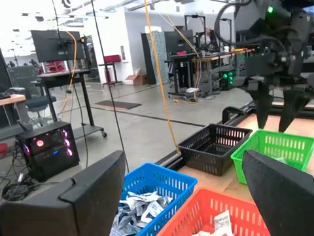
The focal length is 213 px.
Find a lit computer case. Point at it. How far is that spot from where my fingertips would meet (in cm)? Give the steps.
Where the fingertips would meet: pixel (183, 157), depth: about 11.0 cm
Lit computer case: pixel (49, 147), depth: about 190.1 cm
Forward = object depth - fingertip depth = 190.1 - 11.0 = 179.1 cm
Right of the fingertips: about -103.9 cm
Down from the fingertips: about 22.9 cm
Total distance = sqrt(forward^2 + right^2 + down^2) = sqrt(179.1^2 + (-103.9)^2 + 22.9^2) = 208.3 cm
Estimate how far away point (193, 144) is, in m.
0.49
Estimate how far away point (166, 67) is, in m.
4.45
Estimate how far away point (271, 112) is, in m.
0.70
